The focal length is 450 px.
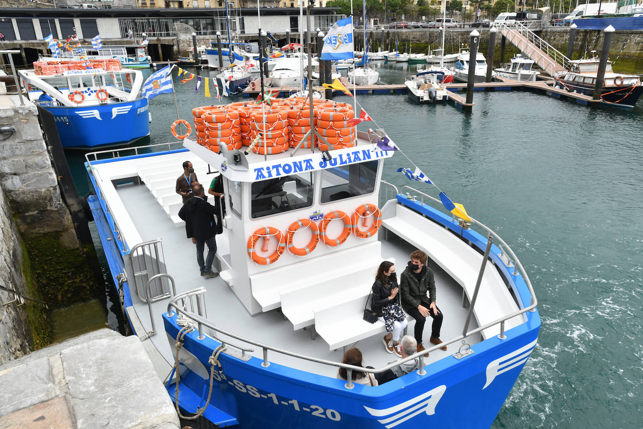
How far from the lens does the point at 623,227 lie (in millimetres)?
13820

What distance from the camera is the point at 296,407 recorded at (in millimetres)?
4680

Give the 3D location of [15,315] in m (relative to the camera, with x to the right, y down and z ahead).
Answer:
(-4.36, 1.44, 6.39)

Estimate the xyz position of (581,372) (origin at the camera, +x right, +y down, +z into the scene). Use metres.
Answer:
(4.66, 2.82, 8.04)

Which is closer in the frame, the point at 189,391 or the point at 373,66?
the point at 189,391

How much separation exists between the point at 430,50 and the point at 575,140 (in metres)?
46.8

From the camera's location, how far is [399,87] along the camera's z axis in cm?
3712

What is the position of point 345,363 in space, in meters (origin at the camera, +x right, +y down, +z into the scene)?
(0.24, 1.52, 4.59)

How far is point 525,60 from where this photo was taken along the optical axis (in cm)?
4103

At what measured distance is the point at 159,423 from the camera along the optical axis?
5.87 feet

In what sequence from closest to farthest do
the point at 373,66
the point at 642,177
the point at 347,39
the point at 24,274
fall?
the point at 347,39 < the point at 24,274 < the point at 642,177 < the point at 373,66

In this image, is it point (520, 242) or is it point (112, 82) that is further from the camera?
point (112, 82)

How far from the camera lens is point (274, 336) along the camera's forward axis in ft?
19.3

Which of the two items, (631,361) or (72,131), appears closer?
(631,361)

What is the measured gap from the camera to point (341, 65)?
163 ft

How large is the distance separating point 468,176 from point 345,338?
1470 cm

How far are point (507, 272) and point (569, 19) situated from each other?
62.1 meters

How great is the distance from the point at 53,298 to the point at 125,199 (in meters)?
2.66

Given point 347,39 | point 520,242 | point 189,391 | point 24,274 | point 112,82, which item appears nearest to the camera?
point 189,391

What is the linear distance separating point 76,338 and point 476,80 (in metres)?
43.2

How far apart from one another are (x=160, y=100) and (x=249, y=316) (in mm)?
33037

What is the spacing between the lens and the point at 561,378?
7875 millimetres

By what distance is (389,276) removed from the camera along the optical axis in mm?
5379
